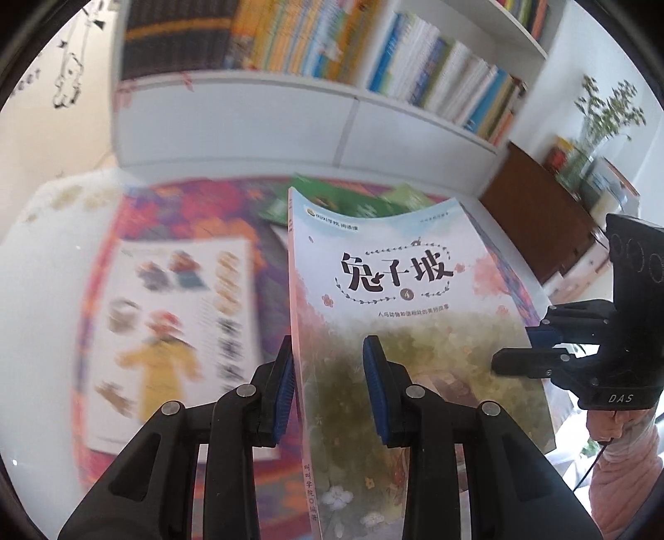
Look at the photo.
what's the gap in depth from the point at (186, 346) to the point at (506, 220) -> 44.3 cm
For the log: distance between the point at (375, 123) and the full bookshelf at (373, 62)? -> 14.5 cm
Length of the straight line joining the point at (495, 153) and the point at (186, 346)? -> 87.2 cm
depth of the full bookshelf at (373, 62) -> 38.6 cm
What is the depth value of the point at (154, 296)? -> 20.1 cm
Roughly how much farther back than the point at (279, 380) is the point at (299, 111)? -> 34.0 cm
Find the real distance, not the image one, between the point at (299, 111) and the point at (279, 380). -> 49.9 cm
